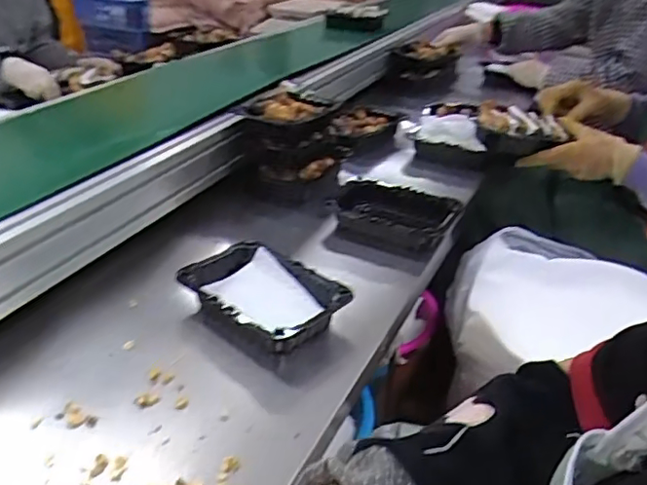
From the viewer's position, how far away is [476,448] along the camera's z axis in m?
0.310

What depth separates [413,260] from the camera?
797 millimetres

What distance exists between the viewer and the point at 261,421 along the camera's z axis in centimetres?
53.4

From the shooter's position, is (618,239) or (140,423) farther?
(618,239)

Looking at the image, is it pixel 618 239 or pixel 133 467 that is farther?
pixel 618 239

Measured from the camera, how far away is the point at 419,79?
1.658 metres

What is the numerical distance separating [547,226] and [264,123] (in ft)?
1.797

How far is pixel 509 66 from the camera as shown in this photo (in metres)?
1.738

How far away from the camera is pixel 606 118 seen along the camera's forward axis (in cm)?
108.5

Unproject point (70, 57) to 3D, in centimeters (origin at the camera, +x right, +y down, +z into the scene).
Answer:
(-68.1, -49.7, 153.3)

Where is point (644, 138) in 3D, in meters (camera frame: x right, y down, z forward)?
(0.615, -0.199, 1.091)

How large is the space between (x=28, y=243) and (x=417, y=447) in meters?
0.510

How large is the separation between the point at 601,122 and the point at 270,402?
0.872 meters

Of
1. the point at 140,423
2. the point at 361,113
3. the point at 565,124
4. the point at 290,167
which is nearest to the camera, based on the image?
the point at 140,423

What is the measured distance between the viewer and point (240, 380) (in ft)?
1.874

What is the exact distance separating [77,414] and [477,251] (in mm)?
662

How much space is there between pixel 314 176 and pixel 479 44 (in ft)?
3.743

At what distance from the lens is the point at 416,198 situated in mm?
913

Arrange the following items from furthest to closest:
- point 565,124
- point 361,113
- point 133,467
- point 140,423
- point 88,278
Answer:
point 361,113, point 565,124, point 88,278, point 140,423, point 133,467

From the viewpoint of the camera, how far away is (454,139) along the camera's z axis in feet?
3.651

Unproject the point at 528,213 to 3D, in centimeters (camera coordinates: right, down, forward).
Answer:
(37.9, -5.3, 105.2)

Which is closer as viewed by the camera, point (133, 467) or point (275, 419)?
point (133, 467)

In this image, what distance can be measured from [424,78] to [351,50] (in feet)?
0.977
